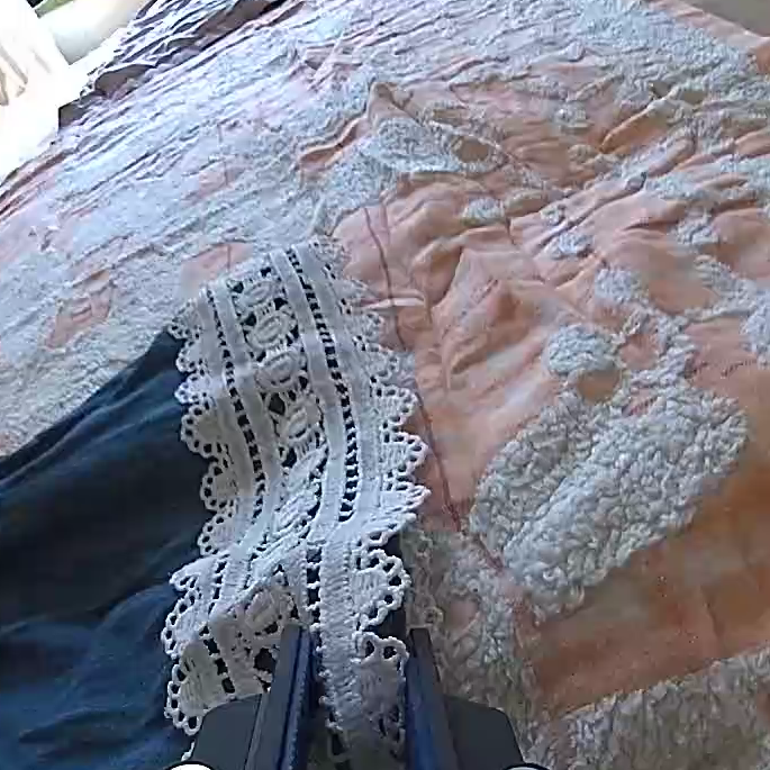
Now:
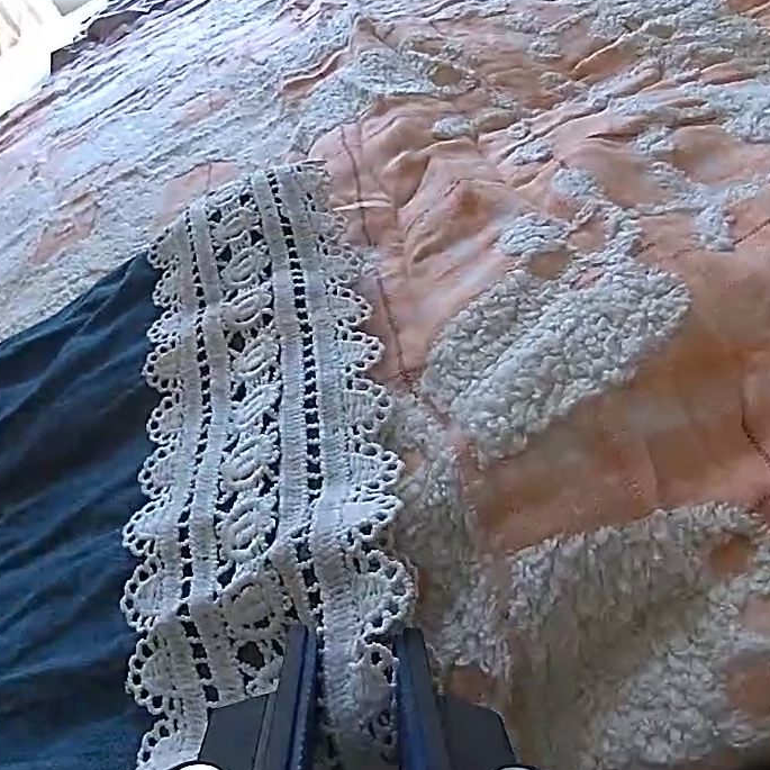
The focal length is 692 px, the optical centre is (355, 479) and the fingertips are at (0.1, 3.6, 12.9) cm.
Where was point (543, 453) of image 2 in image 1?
[601, 608]
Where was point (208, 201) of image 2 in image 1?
[229, 277]
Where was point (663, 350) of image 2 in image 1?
[721, 488]
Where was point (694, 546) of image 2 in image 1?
[749, 695]
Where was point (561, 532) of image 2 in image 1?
[620, 689]
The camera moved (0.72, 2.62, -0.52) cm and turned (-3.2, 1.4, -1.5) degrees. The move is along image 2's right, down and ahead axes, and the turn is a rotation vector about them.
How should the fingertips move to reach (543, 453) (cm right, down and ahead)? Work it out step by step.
In image 1: (601, 608)
Lens distortion: noticeable, but triangulation still works here
Without the rotation = (601, 608) rotated by (3.2, -1.4, 1.5) degrees = (577, 574)
Disparity in y = 574 - 453 = 121 px
Pixels from centre = 574 - 479 = 95 px
Depth = (focal length × move down - pixels from centre × move ahead) / disparity = (692 × 2.62 - 95 × (-0.52)) / 121 = (1813.04 - (-49.4)) / 121 = 1862.44 / 121 = 15.4 cm
Right of the camera = (x - centre x) × depth / focal length = (543 - 355) × 15.4 / 692 = 4.2 cm
Down from the camera = (y - centre y) × depth / focal length = (453 - 479) × 15.4 / 692 = -0.6 cm
From the fingertips = (right, down, depth) - fingertips = (4.2, -0.6, 15.4) - (0.1, 3.6, 12.9) = (4.1, -4.2, 2.5) cm
Between the fingers? no
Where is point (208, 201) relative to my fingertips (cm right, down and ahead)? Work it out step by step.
In image 1: (229, 277)
Lens distortion: too large to triangulate
Depth ≈ 22.1 cm
Right of the camera ≈ -5.1 cm
Down from the camera ≈ -9.6 cm
From the fingertips = (right, down, depth) - fingertips = (-5.1, -9.6, 22.1) - (0.1, 3.6, 12.9) = (-5.2, -13.2, 9.2) cm
Between the fingers? no
